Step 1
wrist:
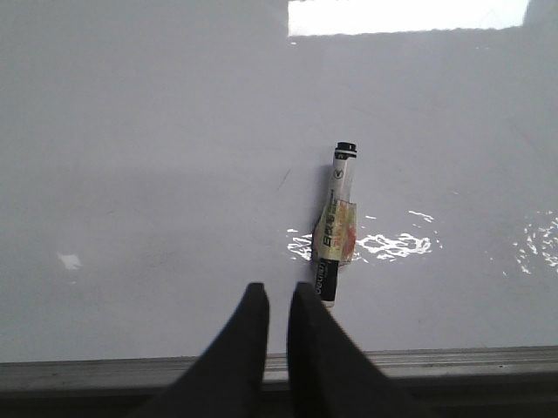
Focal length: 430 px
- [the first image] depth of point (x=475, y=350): 31.3 cm
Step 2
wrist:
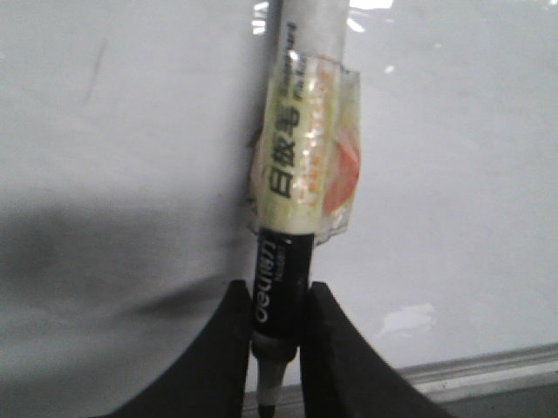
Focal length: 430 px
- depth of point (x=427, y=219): 14.0 cm
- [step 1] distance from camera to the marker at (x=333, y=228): 28.4 cm
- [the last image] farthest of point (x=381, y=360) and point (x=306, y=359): point (x=306, y=359)
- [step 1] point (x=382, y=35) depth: 31.9 cm
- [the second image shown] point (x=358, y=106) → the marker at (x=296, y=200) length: 3.1 cm
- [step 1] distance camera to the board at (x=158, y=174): 30.7 cm
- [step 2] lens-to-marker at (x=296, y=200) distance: 9.7 cm
